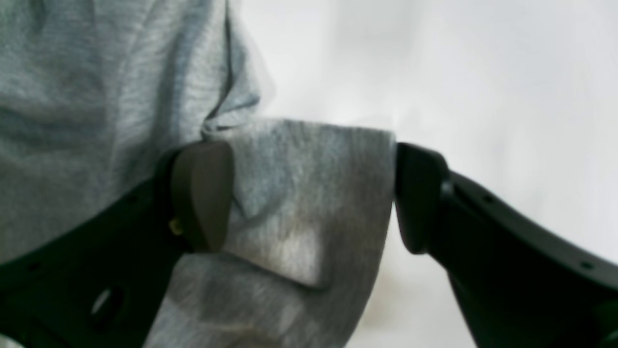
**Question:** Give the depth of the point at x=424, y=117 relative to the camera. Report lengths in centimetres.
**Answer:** It's roughly 16.2 cm from the lens.

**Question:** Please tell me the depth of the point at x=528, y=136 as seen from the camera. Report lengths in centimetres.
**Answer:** Depth: 16.4 cm.

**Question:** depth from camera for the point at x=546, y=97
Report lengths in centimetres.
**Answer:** 16.4 cm, roughly.

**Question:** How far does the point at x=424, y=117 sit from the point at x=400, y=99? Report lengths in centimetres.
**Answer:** Around 1.9 cm, point to point.

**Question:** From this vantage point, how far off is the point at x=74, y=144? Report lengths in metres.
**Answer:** Looks like 0.110 m.

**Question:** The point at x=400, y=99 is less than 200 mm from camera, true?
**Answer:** yes

